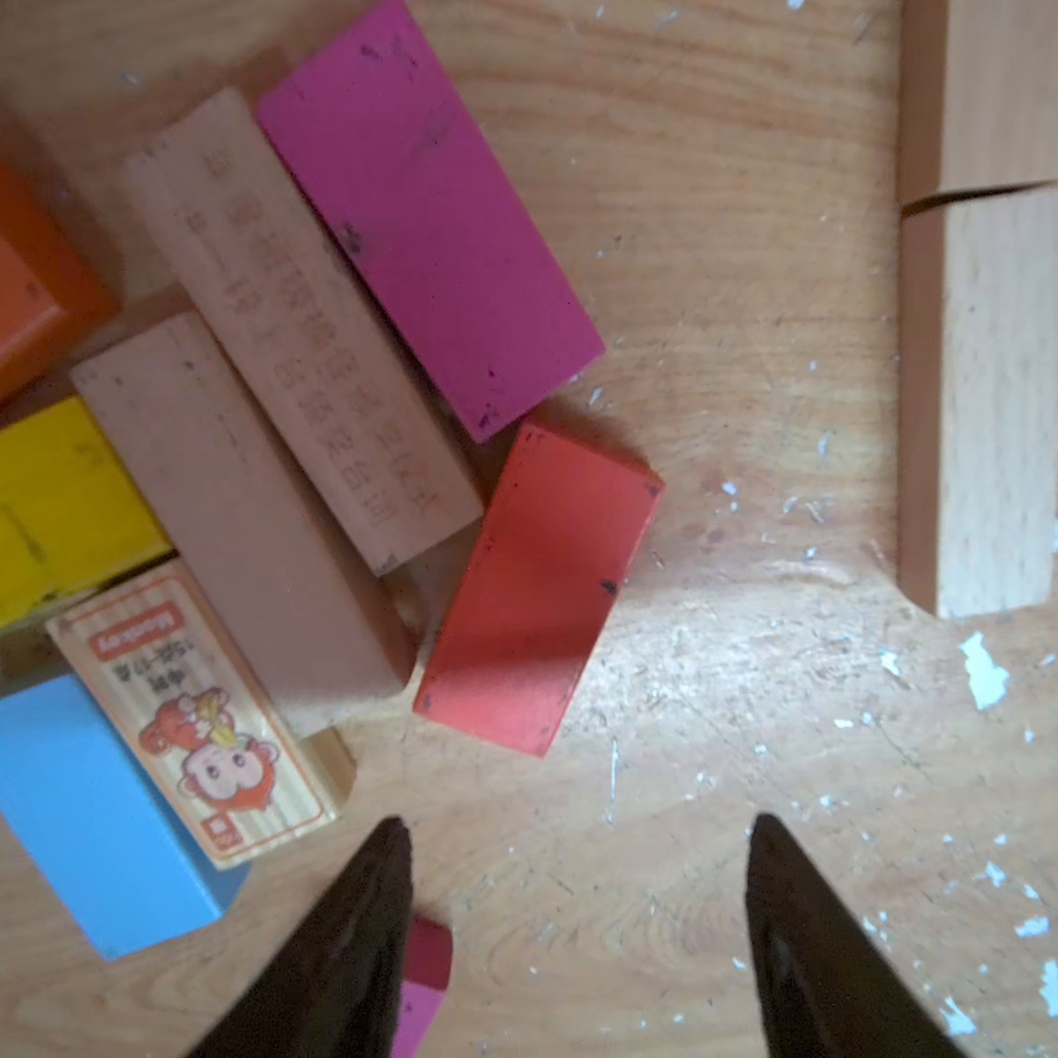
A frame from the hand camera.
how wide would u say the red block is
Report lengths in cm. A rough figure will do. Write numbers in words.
Three centimetres
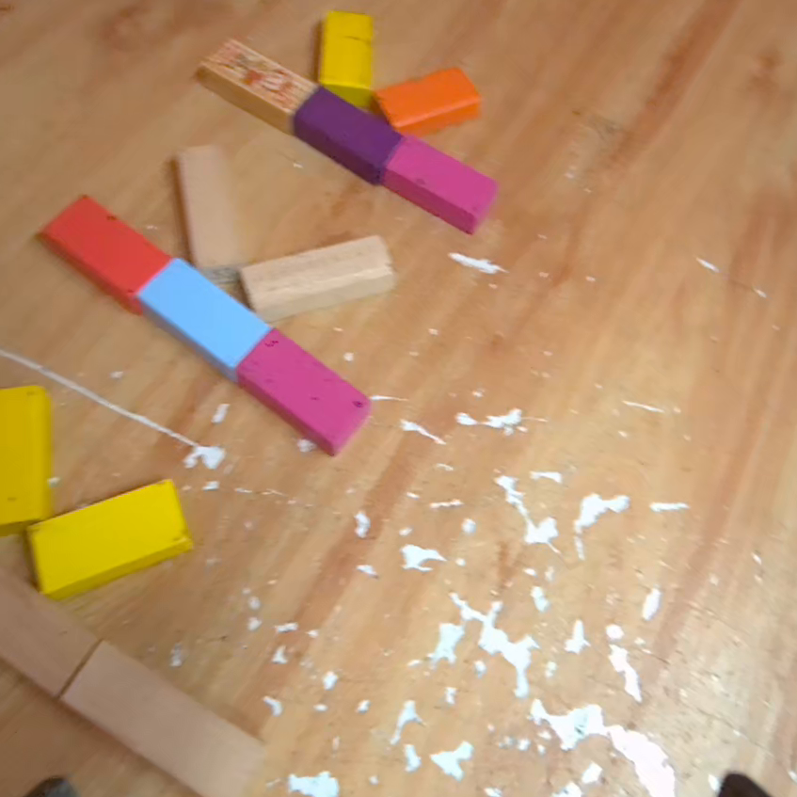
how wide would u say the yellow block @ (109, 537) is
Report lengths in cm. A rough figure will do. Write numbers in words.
Three centimetres
